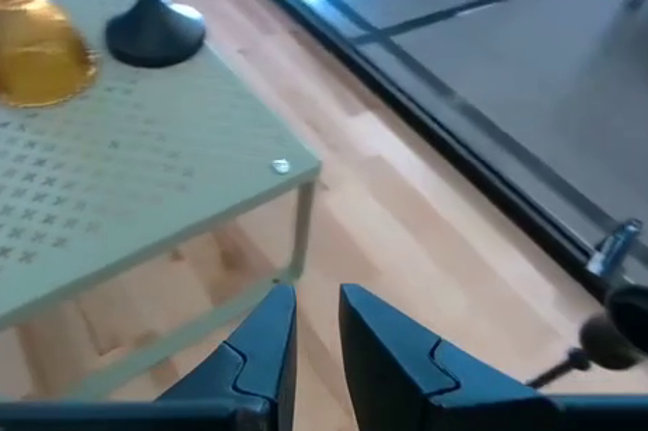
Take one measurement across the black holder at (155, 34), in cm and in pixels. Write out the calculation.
Real span ≈ 5.5 cm
Opposite edges: (121, 14), (193, 55)
Span in pixels = √((193 - 121)² + (55 - 14)²) = 83 px
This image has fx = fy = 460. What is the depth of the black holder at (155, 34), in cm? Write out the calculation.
Distance from the camera = focal length × real span / span in pixels = 460 × 5.5 / 83 = 30.5 cm
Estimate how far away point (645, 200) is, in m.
1.614
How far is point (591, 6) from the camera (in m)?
2.371
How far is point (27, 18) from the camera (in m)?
0.253
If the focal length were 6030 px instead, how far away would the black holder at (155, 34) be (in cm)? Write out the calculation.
Distance from the camera = focal length × real span / span in pixels = 6030 × 5.5 / 83 = 399.6 cm
